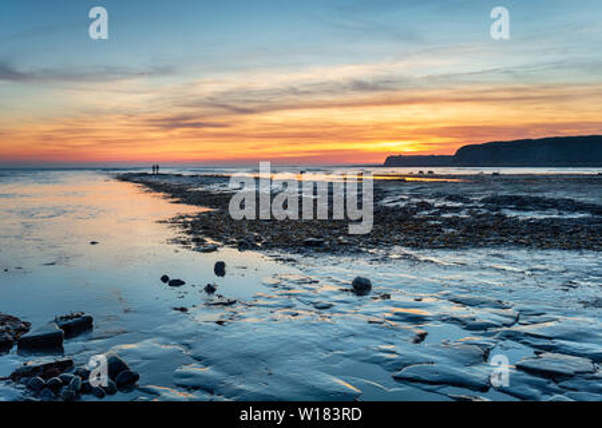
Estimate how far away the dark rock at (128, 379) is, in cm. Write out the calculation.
Edge pixels: (114, 378), (139, 378)
Physical size ≈ 32.9 cm
Size in pixels = 139 − 114 = 25 px
Focal length ≈ 400 px
Depth = focal length × physical size / size in pixels = 400 × 32.9 / 25 = 526.4 cm
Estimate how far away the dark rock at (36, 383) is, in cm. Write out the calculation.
Edge pixels: (26, 384), (45, 384)
Physical size ≈ 24.1 cm
Size in pixels = 45 − 26 = 19 px
Depth = focal length × physical size / size in pixels = 400 × 24.1 / 19 = 507.4 cm
